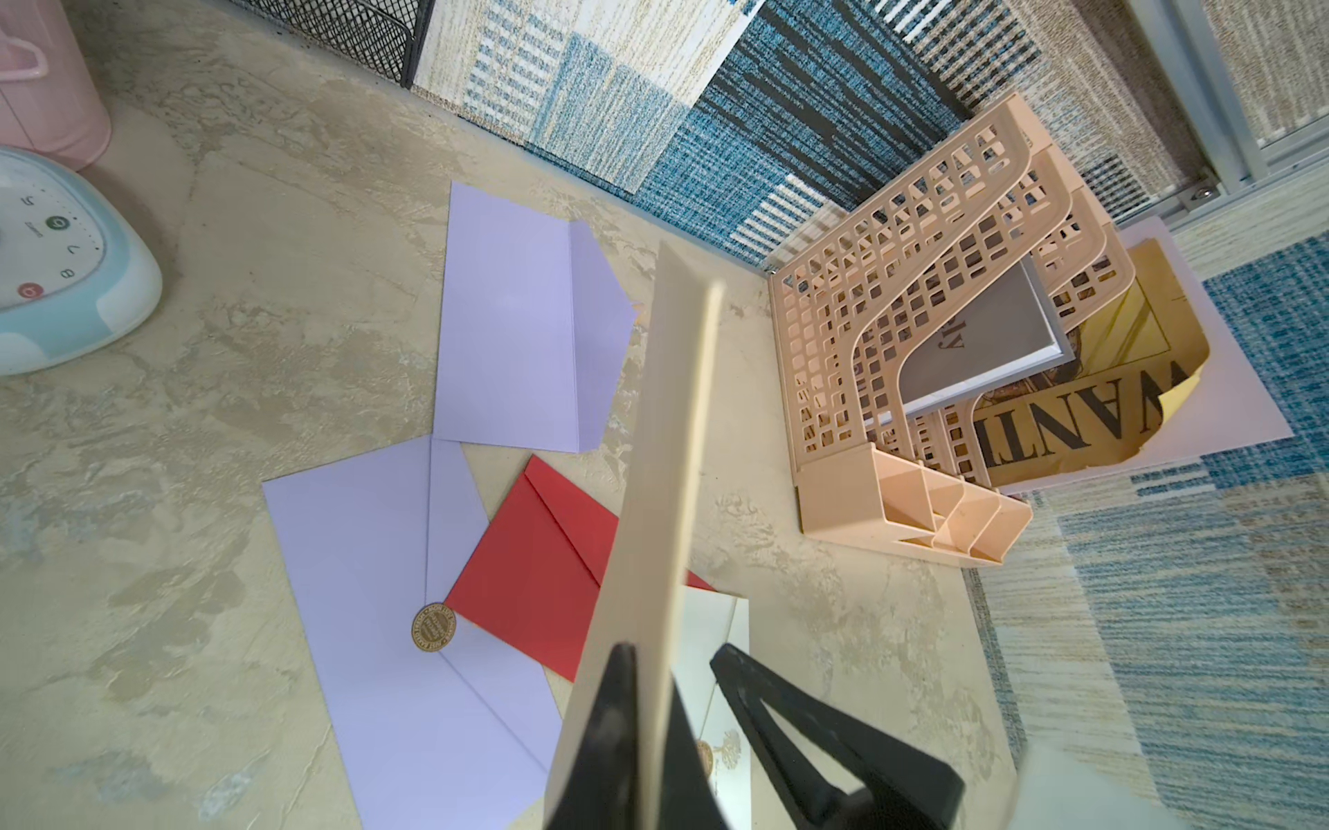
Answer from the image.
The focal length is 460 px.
To centre the round gold seal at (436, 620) in the next shot, should the wrist yaw right or left?
A. left B. right
A
If this picture were projected onto a screen, which side would the round gold seal be on for the audience in front: left or right?
A. right B. left
B
If the image is read out row by row starting from the top, is the red envelope at (528, 583) reached after the purple envelope at (537, 309)?
A. yes B. no
A
